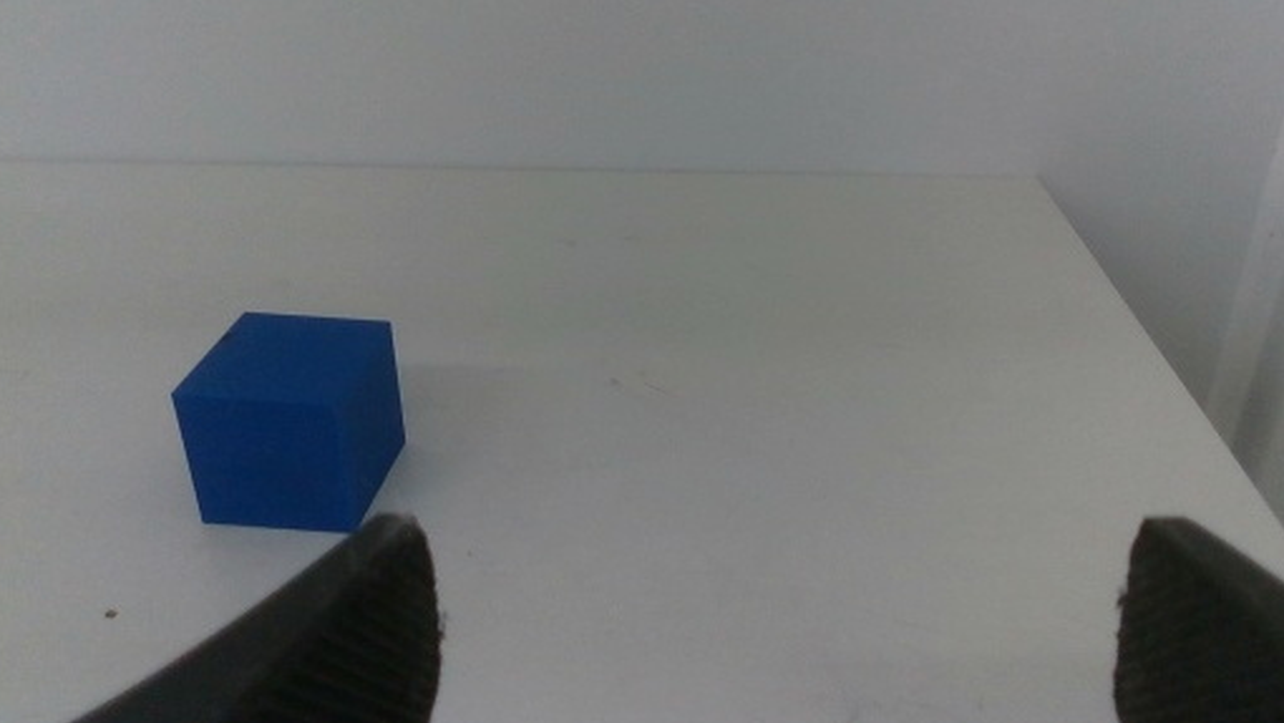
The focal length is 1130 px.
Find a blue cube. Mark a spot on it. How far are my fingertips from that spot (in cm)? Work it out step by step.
Where the fingertips would meet: pixel (778, 600), depth ~ 11.9 cm
Blue cube: pixel (285, 401), depth ~ 34.8 cm
Forward = object depth - fingertip depth = 34.8 - 11.9 = 22.9 cm
Right of the fingertips ~ -13.6 cm
Down from the fingertips ~ 0.1 cm
Distance = sqrt(forward**2 + right**2 + down**2) = sqrt(22.9**2 + (-13.6)**2 + 0.1**2) = 26.6 cm
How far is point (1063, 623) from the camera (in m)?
0.340
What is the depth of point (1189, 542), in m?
0.107
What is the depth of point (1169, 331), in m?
0.708
